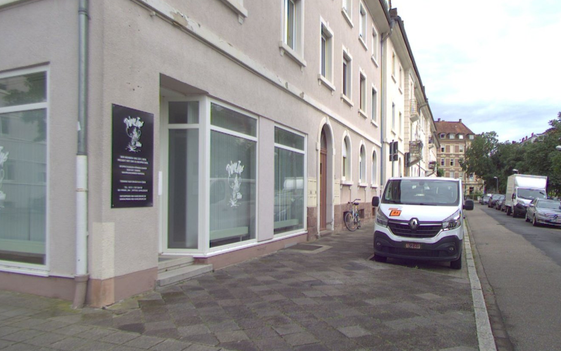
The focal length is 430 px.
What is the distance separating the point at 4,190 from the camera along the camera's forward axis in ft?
22.3

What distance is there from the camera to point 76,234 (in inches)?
210

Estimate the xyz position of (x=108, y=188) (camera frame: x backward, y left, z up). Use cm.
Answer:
(-538, 211, -15)

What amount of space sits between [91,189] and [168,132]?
302 cm

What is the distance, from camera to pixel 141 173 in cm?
583

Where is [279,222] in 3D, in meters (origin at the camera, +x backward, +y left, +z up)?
(-10.59, 0.03, -1.13)

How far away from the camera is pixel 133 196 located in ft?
18.7

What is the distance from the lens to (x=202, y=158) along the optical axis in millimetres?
7425

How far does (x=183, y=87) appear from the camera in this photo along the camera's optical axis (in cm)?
717

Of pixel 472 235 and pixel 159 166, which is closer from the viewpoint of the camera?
pixel 159 166

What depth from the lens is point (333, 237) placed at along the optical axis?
12.9 meters

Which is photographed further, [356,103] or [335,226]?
[356,103]

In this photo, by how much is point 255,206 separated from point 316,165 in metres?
4.03

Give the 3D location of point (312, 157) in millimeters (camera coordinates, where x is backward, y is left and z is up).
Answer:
(-12392, -957, 518)

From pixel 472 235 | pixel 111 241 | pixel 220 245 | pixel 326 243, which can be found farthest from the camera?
pixel 472 235

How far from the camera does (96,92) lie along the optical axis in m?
5.36

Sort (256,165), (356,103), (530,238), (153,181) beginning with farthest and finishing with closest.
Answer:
(356,103)
(530,238)
(256,165)
(153,181)

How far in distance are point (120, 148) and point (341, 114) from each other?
1079cm

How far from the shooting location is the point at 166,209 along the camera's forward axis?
838cm

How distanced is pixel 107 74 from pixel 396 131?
2284 cm

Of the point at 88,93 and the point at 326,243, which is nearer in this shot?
the point at 88,93

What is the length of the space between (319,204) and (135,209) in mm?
7592

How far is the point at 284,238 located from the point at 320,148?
404 centimetres
